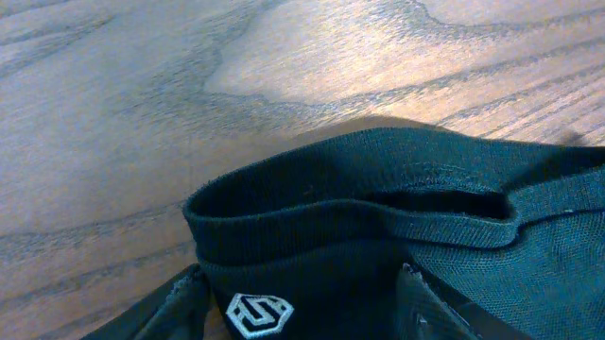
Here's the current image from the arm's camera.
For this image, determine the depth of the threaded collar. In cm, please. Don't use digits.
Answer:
Not found
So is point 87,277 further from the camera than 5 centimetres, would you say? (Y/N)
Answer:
Y
